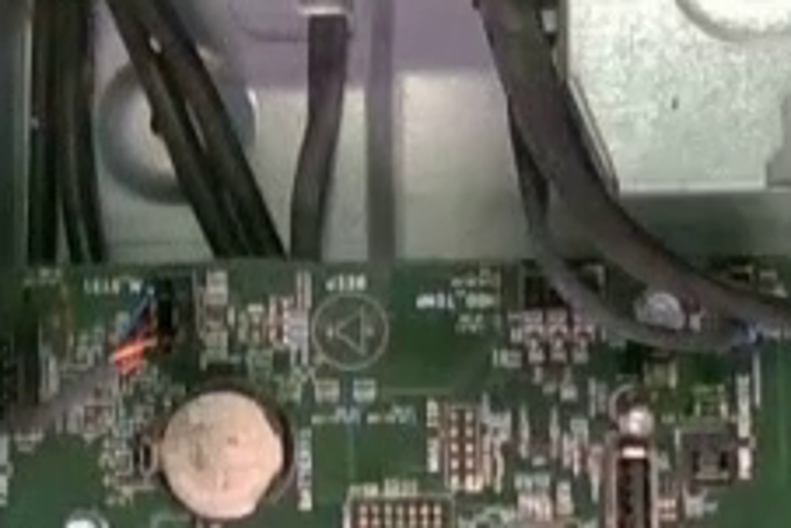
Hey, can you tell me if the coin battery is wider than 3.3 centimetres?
No.

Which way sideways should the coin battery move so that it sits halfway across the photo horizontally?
Right.

